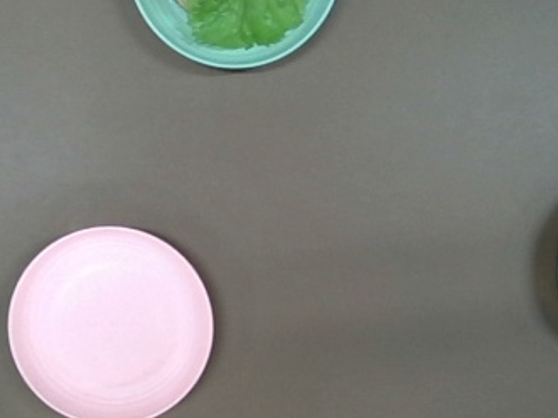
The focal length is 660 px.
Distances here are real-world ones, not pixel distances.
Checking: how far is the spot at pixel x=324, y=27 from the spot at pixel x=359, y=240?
20.8 cm
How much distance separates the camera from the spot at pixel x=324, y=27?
65.5 cm
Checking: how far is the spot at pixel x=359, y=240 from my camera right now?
66.9 cm
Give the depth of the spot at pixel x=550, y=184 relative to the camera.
69.4 cm
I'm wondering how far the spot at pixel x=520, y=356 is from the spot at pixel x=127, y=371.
40.6 cm
